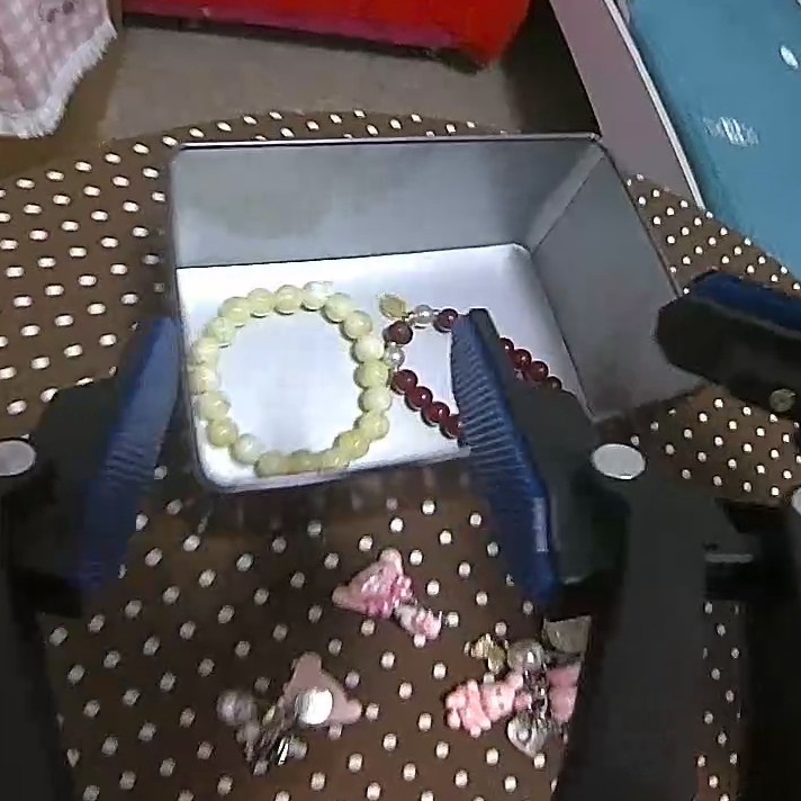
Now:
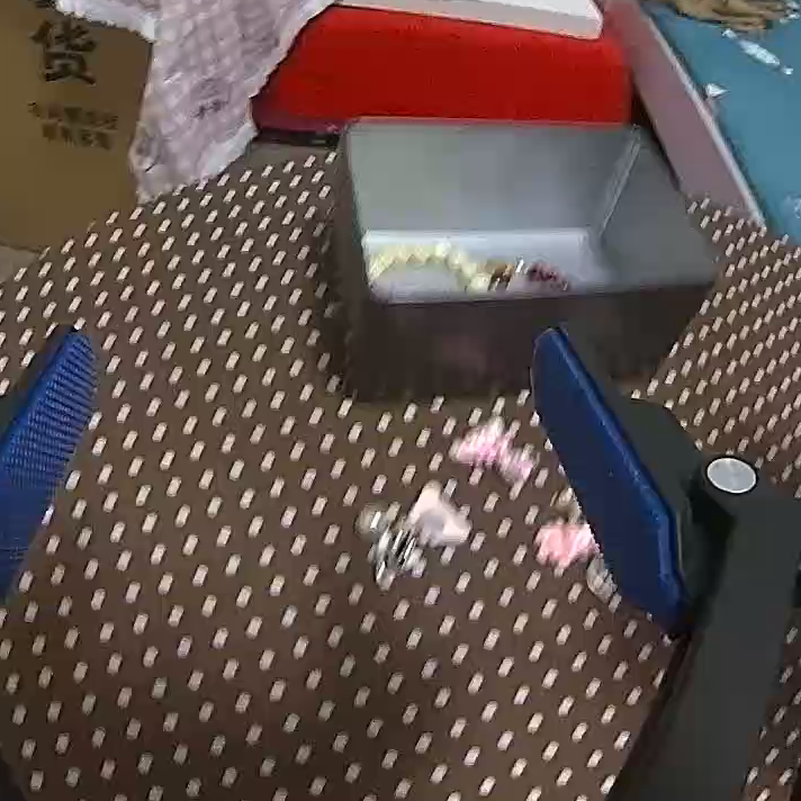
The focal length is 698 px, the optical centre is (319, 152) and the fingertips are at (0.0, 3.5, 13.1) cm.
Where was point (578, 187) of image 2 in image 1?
[505, 199]
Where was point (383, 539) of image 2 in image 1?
[252, 726]
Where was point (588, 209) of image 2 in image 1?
[517, 224]
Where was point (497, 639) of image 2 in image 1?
out of view
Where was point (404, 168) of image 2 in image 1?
[264, 191]
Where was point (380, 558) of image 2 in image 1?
[250, 744]
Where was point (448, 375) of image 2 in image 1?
[328, 494]
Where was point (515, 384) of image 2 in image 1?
[417, 497]
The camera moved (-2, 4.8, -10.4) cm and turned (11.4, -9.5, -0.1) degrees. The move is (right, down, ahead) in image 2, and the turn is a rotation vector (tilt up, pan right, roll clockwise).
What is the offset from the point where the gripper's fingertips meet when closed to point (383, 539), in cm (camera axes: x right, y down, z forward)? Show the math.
In image 1: (252, 726)
Lens distortion: too large to triangulate
Depth ~ 21.6 cm
Right of the camera ~ 2.3 cm
Down from the camera ~ 13.5 cm
Offset = (right, down, depth) - fingertips = (2.3, 13.5, 21.6) - (0.0, 3.5, 13.1) = (2.3, 10.0, 8.5) cm
Between the fingers? no
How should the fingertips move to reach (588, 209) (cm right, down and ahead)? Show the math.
In image 1: (517, 224)
Lens distortion: small
Without the rotation = (517, 224) rotated by (-11.4, 9.5, 0.1) degrees = (662, 380)
Parallax in y = 380 - 209 = 171 px
Pixels from centre = 380 - 152 = 228 px
Depth = (focal length * move down - pixels from centre * move ahead) / parallax = (698 * 4.8 - 228 * (-10.4)) / 171 = (3350.4 - (-2371.2)) / 171 = 5721.6 / 171 = 33.5 cm
Right of the camera ~ 13.7 cm
Down from the camera ~ 2.9 cm
Offset = (right, down, depth) - fingertips = (13.7, 2.9, 33.5) - (0.0, 3.5, 13.1) = (13.7, -0.6, 20.4) cm
Between the fingers? no
